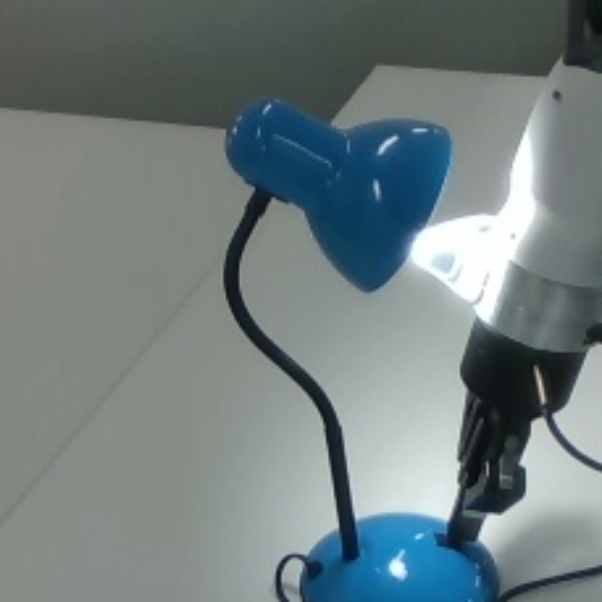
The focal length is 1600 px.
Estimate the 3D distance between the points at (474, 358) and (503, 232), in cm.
8.9
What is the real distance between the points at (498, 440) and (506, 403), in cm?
2.6
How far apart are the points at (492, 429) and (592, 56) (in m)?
0.25
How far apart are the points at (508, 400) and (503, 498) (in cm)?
6.5
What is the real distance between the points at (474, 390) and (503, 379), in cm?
2.4
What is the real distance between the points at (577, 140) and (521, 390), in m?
0.17
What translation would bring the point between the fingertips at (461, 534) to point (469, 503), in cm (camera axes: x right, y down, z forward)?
-0.2, -2.2, -6.2
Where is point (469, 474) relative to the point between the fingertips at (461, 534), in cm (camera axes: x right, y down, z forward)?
-0.1, -4.1, -5.3
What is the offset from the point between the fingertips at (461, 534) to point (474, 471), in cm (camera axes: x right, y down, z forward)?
0.3, -4.3, -5.5
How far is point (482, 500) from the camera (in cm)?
103.9
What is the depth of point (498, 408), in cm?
101.1
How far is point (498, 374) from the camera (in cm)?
99.9
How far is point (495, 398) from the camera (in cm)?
100.8
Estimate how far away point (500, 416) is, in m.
1.01
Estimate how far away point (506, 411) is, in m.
1.01
